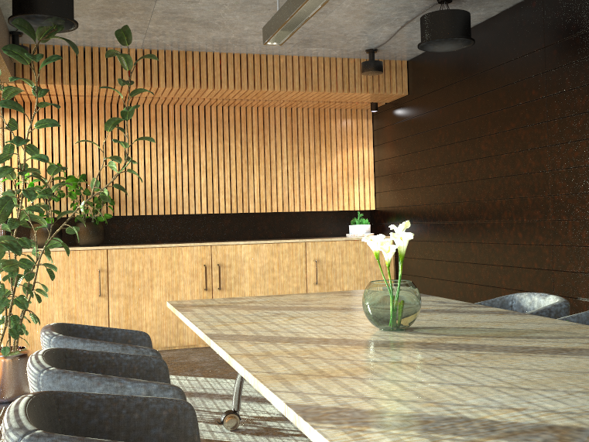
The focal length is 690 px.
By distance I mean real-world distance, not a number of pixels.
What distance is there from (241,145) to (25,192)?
13.2ft

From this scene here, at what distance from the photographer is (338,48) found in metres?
7.94

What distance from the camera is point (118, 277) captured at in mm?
8100

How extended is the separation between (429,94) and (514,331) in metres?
5.27

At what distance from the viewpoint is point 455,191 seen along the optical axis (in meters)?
7.64

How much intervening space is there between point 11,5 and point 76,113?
2.56 meters

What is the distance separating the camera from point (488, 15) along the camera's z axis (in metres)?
6.84

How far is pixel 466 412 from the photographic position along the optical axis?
1942 millimetres

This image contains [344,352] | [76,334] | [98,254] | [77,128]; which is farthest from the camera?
[77,128]

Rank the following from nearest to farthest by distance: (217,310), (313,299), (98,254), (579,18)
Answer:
(217,310), (313,299), (579,18), (98,254)

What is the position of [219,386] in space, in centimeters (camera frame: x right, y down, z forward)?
(-69, 152, 632)

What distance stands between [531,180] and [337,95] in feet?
9.89

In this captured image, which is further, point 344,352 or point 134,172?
point 134,172

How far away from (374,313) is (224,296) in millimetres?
5275

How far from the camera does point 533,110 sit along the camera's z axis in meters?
6.28

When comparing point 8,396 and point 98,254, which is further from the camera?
point 98,254

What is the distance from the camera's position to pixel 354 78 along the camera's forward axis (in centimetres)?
844

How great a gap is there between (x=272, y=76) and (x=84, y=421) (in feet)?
20.5

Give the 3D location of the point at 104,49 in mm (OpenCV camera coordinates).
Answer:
(-2116, -1909, 7567)

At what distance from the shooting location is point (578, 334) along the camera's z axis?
3.16 meters

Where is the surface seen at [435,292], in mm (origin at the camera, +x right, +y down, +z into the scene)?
(1664, 840, 8148)

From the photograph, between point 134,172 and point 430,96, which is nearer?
point 134,172

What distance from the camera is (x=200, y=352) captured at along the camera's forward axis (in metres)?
8.05
